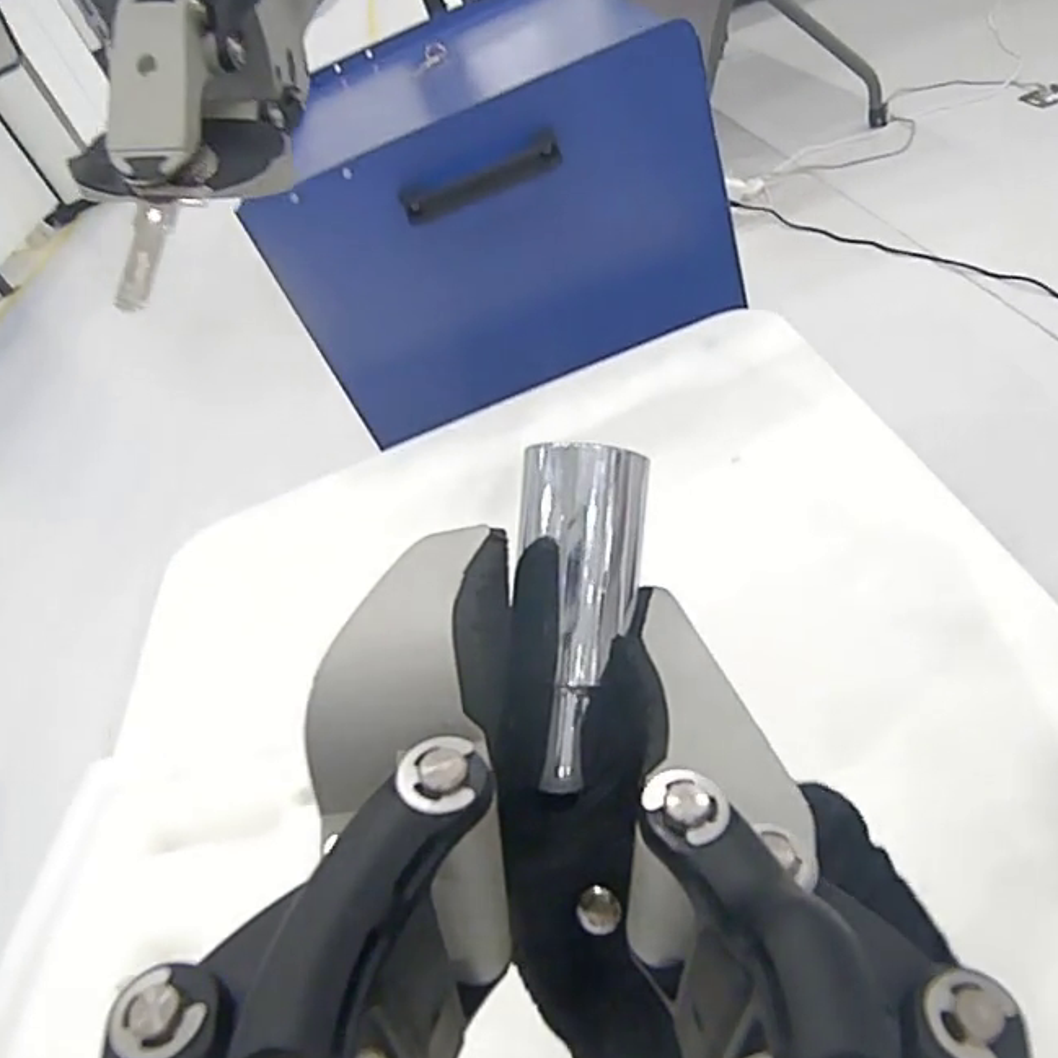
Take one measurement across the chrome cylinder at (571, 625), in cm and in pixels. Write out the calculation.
Physical span: about 4.9 cm
Endpoints: (558, 791), (587, 442)
Apparent span = sqrt((587 - 558)^2 + (791 - 442)^2) = 350 px
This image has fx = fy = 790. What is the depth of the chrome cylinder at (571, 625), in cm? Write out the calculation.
Distance = focal length * physical span / apparent span = 790 * 4.9 / 350 = 11.1 cm
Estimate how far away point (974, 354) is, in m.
1.505
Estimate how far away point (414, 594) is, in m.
0.105
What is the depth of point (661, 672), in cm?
10.7
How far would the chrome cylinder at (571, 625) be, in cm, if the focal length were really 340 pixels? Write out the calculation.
Distance = focal length * physical span / apparent span = 340 * 4.9 / 350 = 4.8 cm
